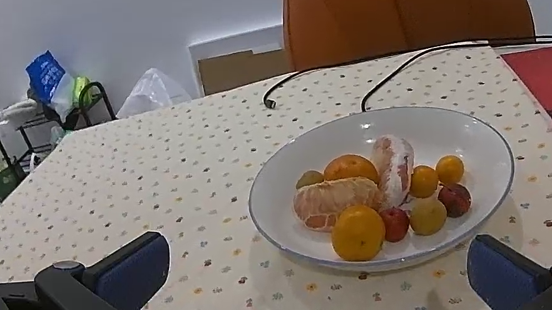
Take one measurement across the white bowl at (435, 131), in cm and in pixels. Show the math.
Real span ≈ 19.9 cm
Opposite edges: (250, 214), (514, 166)
Span in pixels = √((514 - 250)² + (214 - 166)²) = 268 px
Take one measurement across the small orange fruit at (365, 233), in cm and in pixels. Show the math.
Real span ≈ 3.6 cm
Opposite edges: (331, 233), (385, 233)
Span in pixels = 385 - 331 = 54 px
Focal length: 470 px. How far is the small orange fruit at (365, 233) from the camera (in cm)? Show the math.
Depth = focal length × real span / span in pixels = 470 × 3.6 / 54 = 31.3 cm
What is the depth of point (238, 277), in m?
0.336
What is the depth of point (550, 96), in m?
0.472
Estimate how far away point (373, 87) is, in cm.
59.7
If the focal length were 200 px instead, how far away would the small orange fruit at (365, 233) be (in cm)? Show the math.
Depth = focal length × real span / span in pixels = 200 × 3.6 / 54 = 13.3 cm
